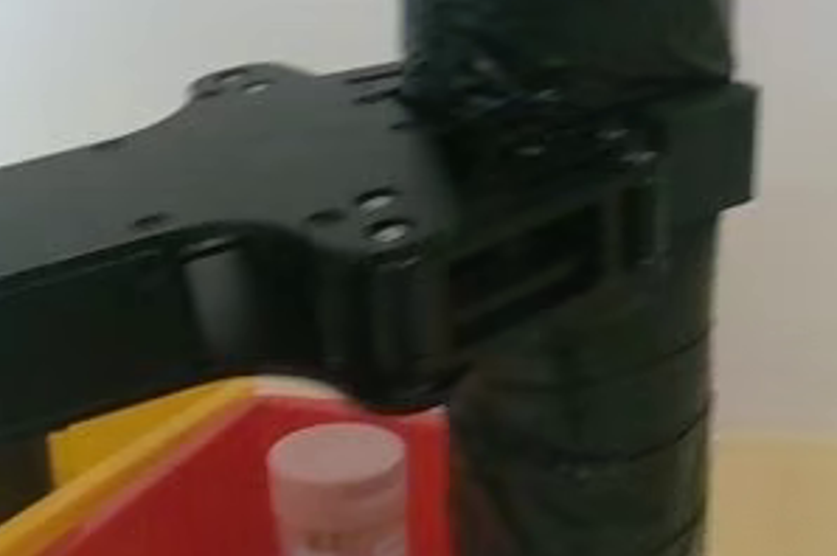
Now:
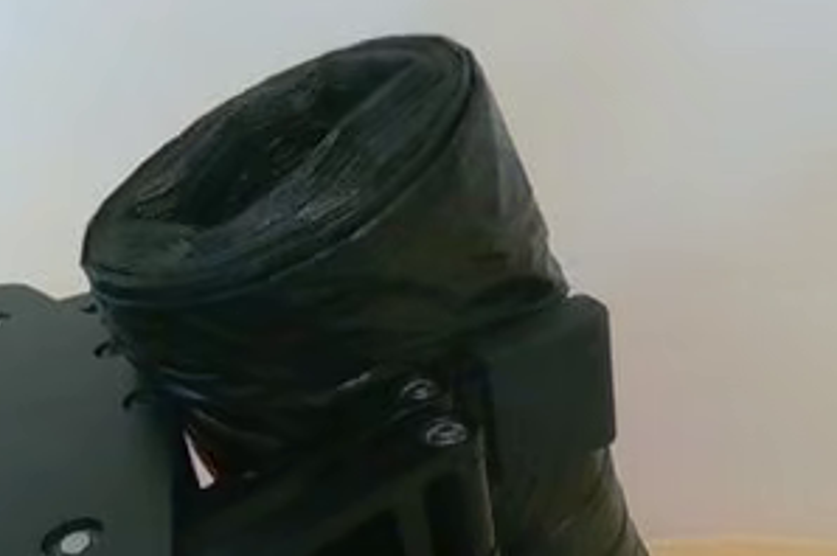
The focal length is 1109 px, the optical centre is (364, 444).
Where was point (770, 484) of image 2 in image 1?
out of view
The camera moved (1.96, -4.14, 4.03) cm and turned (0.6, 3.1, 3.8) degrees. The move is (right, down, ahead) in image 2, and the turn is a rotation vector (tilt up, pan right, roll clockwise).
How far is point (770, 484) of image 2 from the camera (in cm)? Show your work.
Match in image 1: out of view, so can't triangulate
Depth ~ 44.5 cm
